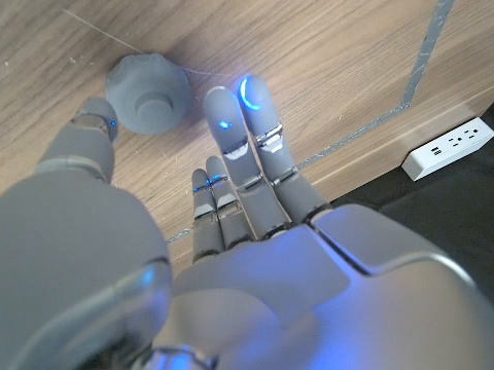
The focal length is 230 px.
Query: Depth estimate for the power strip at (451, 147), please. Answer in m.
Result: about 0.464 metres
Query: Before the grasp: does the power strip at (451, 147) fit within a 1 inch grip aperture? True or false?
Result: false
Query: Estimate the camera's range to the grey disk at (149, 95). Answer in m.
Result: about 0.156 metres
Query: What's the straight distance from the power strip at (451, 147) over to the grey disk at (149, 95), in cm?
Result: about 58.3 centimetres
